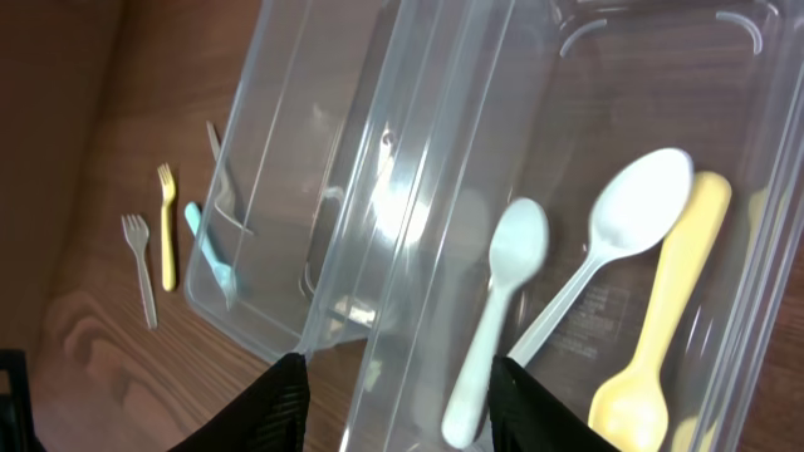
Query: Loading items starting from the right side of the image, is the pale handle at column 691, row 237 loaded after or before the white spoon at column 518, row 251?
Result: Before.
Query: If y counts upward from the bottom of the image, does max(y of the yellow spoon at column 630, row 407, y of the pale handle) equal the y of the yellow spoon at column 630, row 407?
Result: No.
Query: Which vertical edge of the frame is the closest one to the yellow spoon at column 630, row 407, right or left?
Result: Right.
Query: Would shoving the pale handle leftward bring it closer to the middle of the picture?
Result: Yes.
